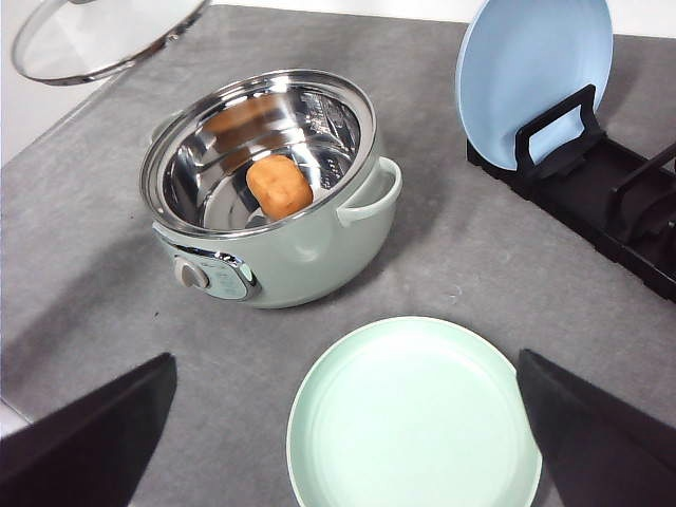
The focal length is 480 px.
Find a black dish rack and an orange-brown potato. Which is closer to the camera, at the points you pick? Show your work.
Black dish rack: pixel (611, 194), depth ≈ 42.5 cm
Orange-brown potato: pixel (276, 180), depth ≈ 48.0 cm
Compare the depths: 42.5 < 48.0
Closer to the camera: black dish rack
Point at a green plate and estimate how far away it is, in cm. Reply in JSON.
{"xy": [407, 417], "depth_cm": 40.1}
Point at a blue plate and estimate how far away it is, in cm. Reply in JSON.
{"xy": [529, 52], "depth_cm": 50.0}
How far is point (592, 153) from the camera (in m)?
0.531
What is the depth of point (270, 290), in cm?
44.7
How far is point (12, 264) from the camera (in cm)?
64.1
